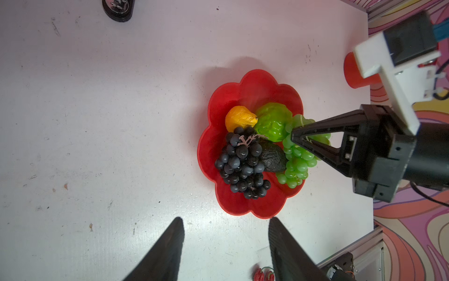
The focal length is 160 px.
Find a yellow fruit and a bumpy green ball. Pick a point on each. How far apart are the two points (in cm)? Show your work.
Yellow fruit: at (239, 117), depth ~ 26.8 cm
Bumpy green ball: at (273, 122), depth ~ 28.3 cm
Difference across the image ~ 6.3 cm
Depth difference = 28.3 - 26.8 = 1.5 cm
Total distance = sqrt(difference across the image**2 + depth difference**2) = sqrt(6.3**2 + 1.5**2) = 6.5 cm
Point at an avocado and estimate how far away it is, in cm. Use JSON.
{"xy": [272, 158], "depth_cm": 29.1}
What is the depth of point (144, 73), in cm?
25.3
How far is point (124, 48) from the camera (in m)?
0.24
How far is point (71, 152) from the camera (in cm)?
21.6
